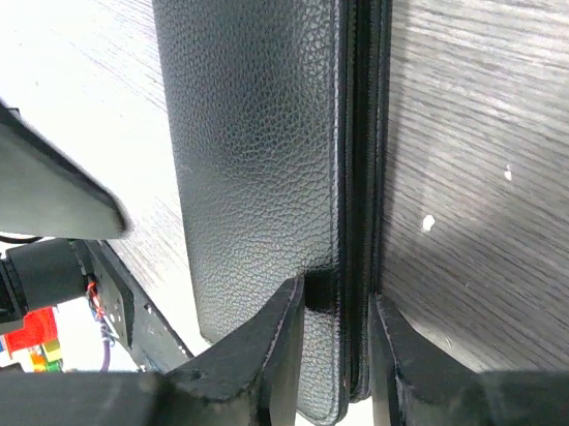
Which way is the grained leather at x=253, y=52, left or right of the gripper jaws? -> Left
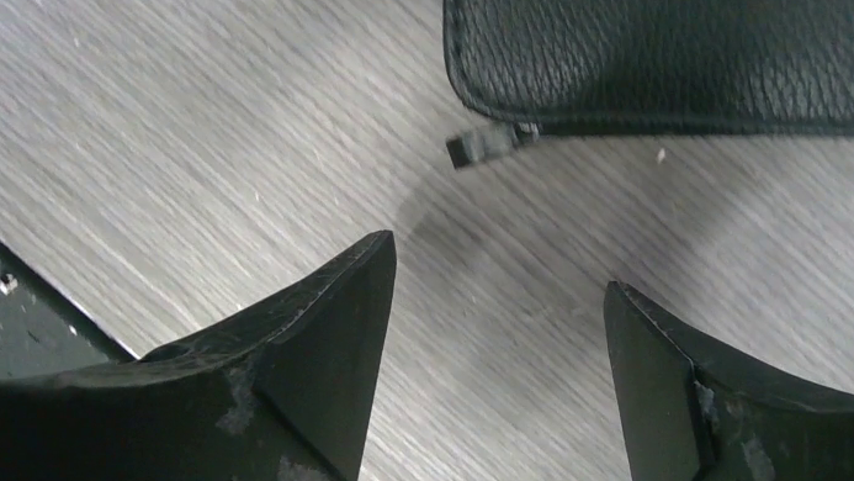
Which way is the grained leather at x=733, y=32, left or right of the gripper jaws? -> Right
